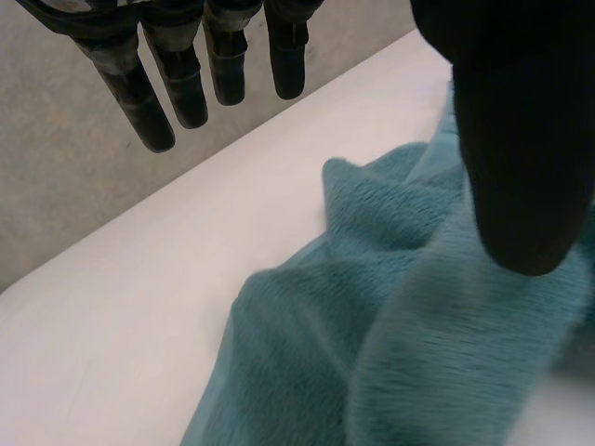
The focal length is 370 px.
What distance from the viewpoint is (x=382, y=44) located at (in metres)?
0.845

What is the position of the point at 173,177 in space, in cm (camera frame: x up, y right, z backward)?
(9.7, -25.1, -73.1)

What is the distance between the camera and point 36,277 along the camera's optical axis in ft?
2.074

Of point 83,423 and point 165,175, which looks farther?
point 165,175

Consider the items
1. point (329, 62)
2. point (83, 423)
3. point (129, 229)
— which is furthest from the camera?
point (329, 62)

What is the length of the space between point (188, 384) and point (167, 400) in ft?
0.060

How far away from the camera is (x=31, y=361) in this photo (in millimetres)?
412

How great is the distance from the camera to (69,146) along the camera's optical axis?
0.635 meters

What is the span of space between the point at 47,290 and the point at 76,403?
32.1cm

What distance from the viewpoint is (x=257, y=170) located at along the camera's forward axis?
0.597 metres

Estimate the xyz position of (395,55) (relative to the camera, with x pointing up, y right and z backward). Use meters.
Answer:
(0.372, 0.211, -0.789)

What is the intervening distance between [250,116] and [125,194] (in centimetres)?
29.4

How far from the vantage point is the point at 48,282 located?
0.590 meters

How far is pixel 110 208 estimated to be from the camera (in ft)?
2.289

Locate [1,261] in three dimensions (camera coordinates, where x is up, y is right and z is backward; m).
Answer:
(-0.063, -0.530, -0.646)

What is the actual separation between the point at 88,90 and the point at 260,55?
0.325m

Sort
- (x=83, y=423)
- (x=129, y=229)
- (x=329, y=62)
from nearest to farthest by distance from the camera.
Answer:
(x=83, y=423) → (x=129, y=229) → (x=329, y=62)

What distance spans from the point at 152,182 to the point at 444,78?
0.576m

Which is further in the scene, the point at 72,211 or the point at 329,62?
the point at 329,62

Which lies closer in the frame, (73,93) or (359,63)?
(73,93)

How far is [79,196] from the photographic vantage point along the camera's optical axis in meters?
0.668

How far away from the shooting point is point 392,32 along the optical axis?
0.849 meters

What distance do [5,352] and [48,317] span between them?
0.199ft
